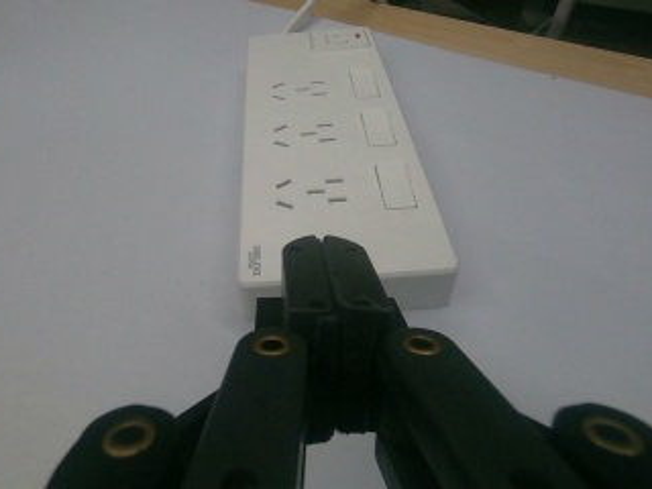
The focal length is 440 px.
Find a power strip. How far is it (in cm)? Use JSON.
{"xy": [335, 178], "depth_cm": 20.3}
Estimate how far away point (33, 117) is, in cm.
30.4
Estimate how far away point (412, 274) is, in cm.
16.7
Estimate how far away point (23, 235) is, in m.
0.227
